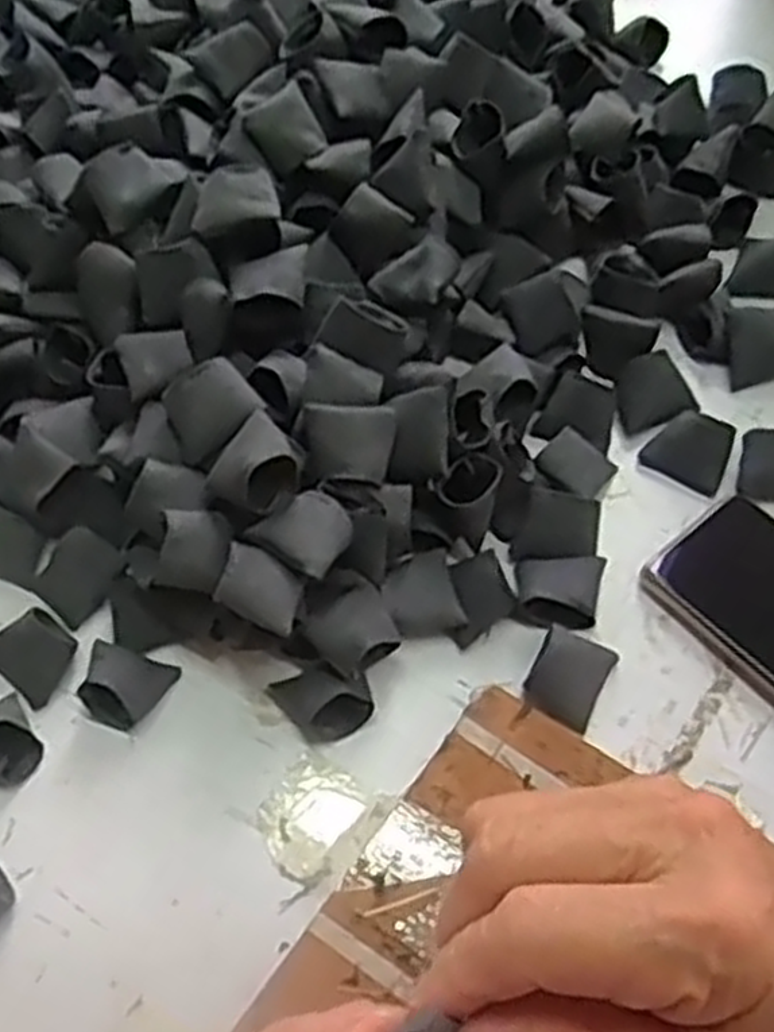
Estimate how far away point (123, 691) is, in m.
0.482
